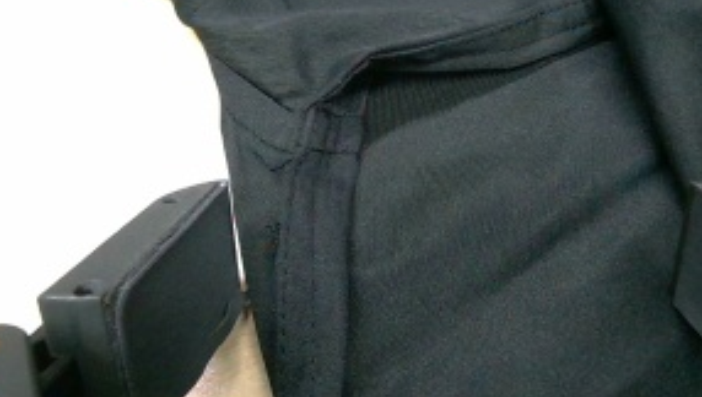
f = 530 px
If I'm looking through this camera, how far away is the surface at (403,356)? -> about 10.0 cm
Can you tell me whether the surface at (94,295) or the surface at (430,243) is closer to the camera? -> the surface at (94,295)
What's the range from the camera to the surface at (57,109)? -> about 14.2 cm
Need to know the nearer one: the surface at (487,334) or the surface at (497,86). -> the surface at (487,334)
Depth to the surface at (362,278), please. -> about 10.2 cm
